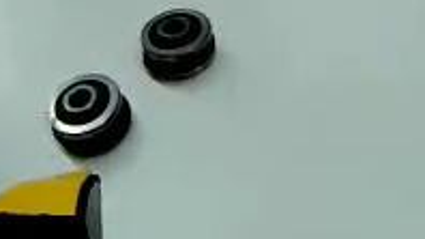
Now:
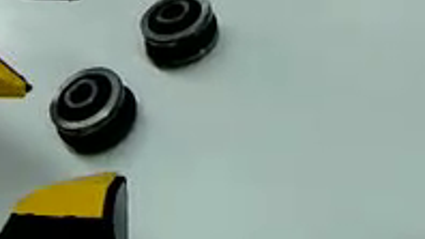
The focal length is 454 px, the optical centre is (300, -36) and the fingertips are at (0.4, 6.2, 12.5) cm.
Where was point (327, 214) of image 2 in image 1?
[315, 237]
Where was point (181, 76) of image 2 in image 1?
[178, 90]
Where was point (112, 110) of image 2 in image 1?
[109, 118]
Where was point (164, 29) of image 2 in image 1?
[164, 43]
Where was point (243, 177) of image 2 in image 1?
[233, 194]
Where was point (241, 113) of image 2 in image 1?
[235, 132]
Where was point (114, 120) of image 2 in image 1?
[110, 127]
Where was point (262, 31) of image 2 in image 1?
[261, 50]
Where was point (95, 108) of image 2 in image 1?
[93, 115]
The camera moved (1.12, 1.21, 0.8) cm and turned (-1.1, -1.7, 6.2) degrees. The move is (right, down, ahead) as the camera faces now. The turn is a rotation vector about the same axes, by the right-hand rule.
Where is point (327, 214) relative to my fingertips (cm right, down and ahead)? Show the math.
Match in image 1: (315, 237)
Lens distortion: too large to triangulate
Estimated depth ≈ 15.4 cm
Right of the camera ≈ 1.0 cm
Down from the camera ≈ 9.5 cm
Offset = (right, down, depth) - fingertips = (1.0, 9.5, 15.4) - (0.4, 6.2, 12.5) = (0.6, 3.3, 2.9) cm
Would the fingertips close on that exact spot? no
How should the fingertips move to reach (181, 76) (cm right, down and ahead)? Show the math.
Match in image 1: (178, 90)
Lens distortion: noticeable, but triangulation still works here
Corrected for the turn = (178, 90) rotated by (1.1, 1.7, -6.2) degrees = (207, 91)
Shift in x = 207 - 181 = 26 px
Pixels from centre = 207 - 300 = -93 px
Depth = (focal length × move right - pixels from centre × move ahead) / shift = (454 × 1.12 - (-93) × 0.8) / 26 = (508.48 - (-74.4)) / 26 = 582.88 / 26 = 22.4 cm
Right of the camera ≈ -6.2 cm
Down from the camera ≈ 5.8 cm
Offset = (right, down, depth) - fingertips = (-6.2, 5.8, 22.4) - (0.4, 6.2, 12.5) = (-6.6, -0.4, 9.9) cm
Would the fingertips close on that exact spot? no
